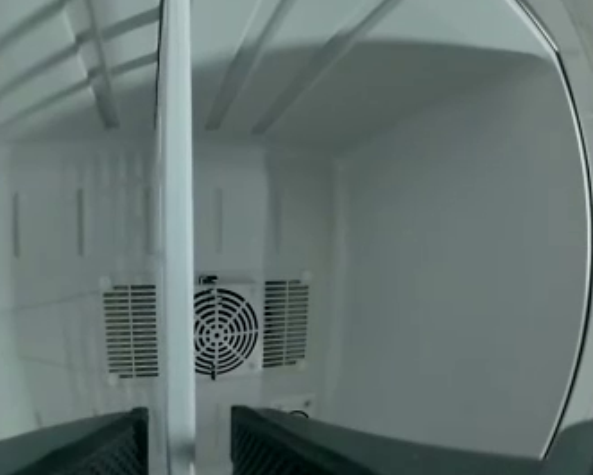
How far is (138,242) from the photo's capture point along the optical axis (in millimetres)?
195

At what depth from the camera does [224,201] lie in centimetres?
23.1

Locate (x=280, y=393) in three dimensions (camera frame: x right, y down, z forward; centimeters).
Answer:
(-0.8, 15.7, 25.4)

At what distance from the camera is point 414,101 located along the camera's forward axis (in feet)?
0.62

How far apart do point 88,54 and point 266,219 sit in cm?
18.5

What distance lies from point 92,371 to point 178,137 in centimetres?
22.4

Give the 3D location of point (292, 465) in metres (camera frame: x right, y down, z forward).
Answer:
(0.004, 0.061, 0.061)

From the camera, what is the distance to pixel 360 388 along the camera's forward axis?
0.25m

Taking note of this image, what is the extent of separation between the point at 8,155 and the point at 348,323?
0.35m

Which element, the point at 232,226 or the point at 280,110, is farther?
the point at 232,226

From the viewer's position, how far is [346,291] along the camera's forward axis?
0.28 m

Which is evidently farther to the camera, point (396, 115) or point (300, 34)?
point (396, 115)

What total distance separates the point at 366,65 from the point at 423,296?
0.519 feet

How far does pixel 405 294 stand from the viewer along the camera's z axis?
22.3 centimetres

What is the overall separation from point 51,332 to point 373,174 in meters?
0.32

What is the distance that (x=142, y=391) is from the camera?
0.619ft

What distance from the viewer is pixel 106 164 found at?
0.18 metres

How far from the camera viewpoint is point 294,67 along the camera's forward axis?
0.15 m

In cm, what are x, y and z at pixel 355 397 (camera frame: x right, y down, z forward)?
(6.7, 15.4, 25.4)

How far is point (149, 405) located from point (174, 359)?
0.19m
